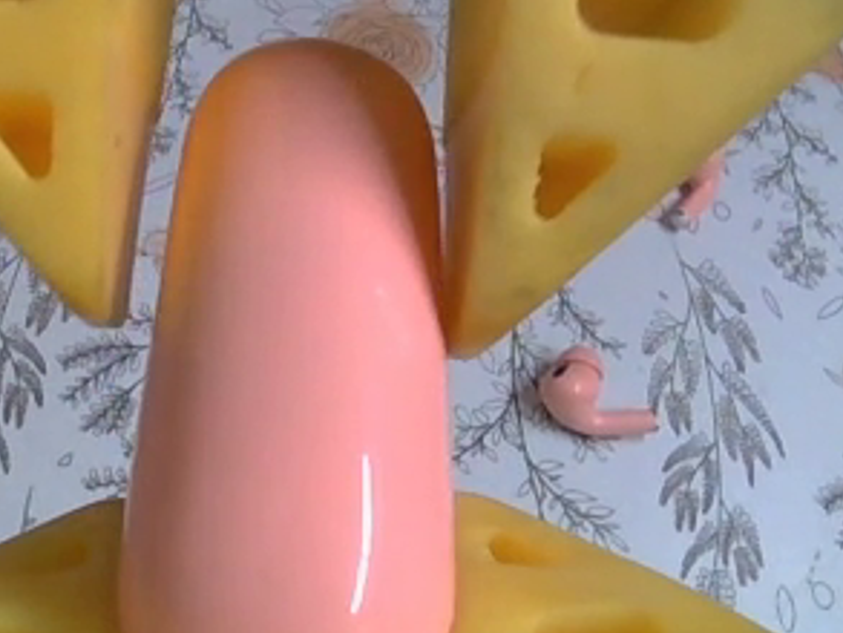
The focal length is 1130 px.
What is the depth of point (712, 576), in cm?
27.6
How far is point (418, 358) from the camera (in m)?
0.071
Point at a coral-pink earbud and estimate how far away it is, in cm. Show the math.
Location: (576, 381)
Edge pixels: (556, 365), (623, 436)
Apparent span = sqrt((623 - 556)^2 + (436 - 365)^2) = 98 px
Physical span ≈ 2.6 cm
Depth = focal length * physical span / apparent span = 1130 * 2.6 / 98 = 30.0 cm
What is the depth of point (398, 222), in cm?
7.6
